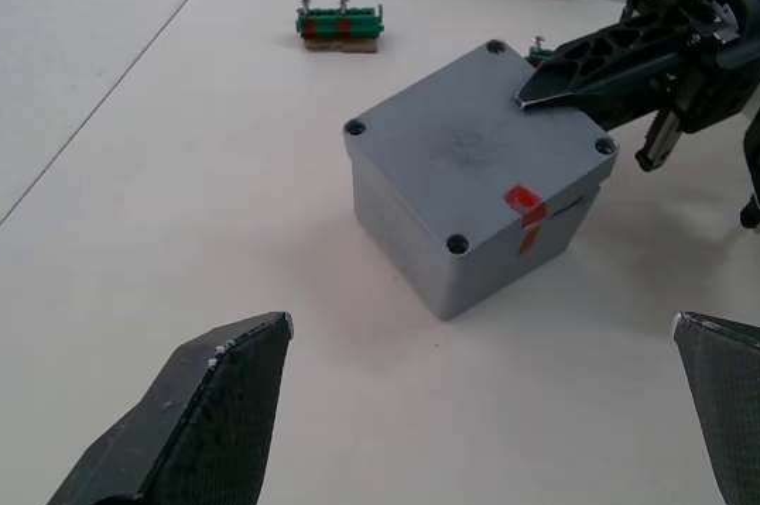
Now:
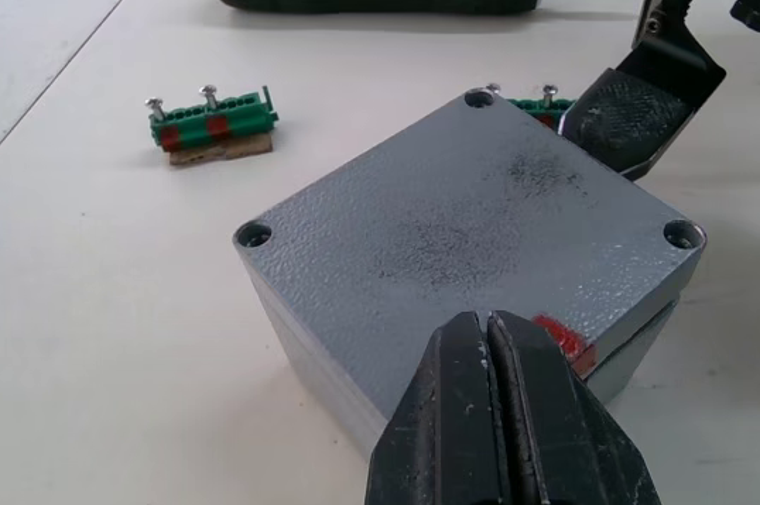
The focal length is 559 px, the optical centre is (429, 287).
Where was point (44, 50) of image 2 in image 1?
out of view
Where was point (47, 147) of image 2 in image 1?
[215, 17]
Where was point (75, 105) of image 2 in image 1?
out of view
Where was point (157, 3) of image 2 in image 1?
out of view
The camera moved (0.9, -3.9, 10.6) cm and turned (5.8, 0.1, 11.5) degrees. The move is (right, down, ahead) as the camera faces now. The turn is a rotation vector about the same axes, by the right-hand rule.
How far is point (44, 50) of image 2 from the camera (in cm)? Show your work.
In image 1: out of view, so can't triangulate
Depth by eye ~ 28.1 cm
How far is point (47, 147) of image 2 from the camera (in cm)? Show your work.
In image 1: (215, 17)
Lens distortion: small
Without the rotation = (215, 17) rotated by (-5.8, -0.1, -11.5) degrees = (180, 129)
Shift in x = 180 - 47 = 133 px
Pixels from centre = 180 - 429 = -249 px
Depth = (focal length * move right - pixels from centre * move ahead) / shift = (559 * 0.9 - (-249) * 10.6) / 133 = (503.1 - (-2639.4)) / 133 = 3142.5 / 133 = 23.6 cm
